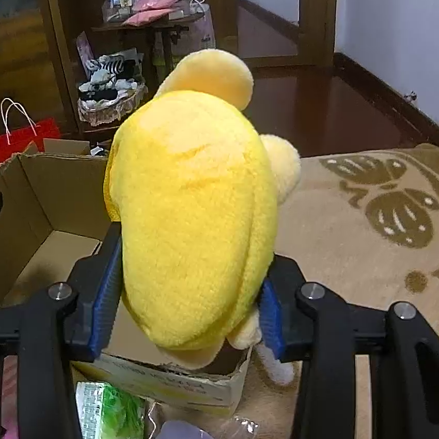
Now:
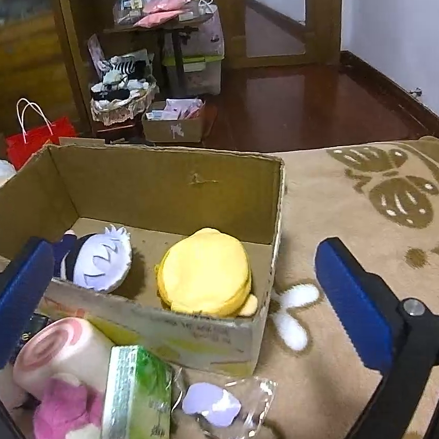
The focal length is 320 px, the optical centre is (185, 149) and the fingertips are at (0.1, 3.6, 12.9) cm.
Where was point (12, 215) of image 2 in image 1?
out of view
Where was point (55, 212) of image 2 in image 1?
[26, 224]
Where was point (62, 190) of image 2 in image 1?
[33, 201]
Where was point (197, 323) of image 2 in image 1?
[166, 375]
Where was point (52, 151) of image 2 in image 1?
[21, 160]
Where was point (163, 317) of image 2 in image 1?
[132, 367]
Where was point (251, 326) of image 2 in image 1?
[229, 383]
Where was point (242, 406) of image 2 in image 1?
out of view
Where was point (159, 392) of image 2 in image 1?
[128, 431]
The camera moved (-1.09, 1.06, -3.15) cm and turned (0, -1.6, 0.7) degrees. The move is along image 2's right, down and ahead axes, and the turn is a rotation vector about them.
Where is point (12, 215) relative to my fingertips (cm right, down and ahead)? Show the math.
In image 1: out of view, so can't triangulate
Depth by eye ≈ 27.4 cm
Right of the camera ≈ -16.8 cm
Down from the camera ≈ 6.5 cm
Offset = (right, down, depth) − fingertips = (-16.8, 6.5, 27.4) − (0.1, 3.6, 12.9) = (-16.9, 2.9, 14.5) cm
Between the fingers? no
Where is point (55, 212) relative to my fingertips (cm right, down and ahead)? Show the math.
In image 1: (26, 224)
Lens distortion: too large to triangulate
Depth by eye ≈ 33.4 cm
Right of the camera ≈ -14.7 cm
Down from the camera ≈ 7.1 cm
Offset = (right, down, depth) − fingertips = (-14.7, 7.1, 33.4) − (0.1, 3.6, 12.9) = (-14.8, 3.5, 20.5) cm
Between the fingers? no
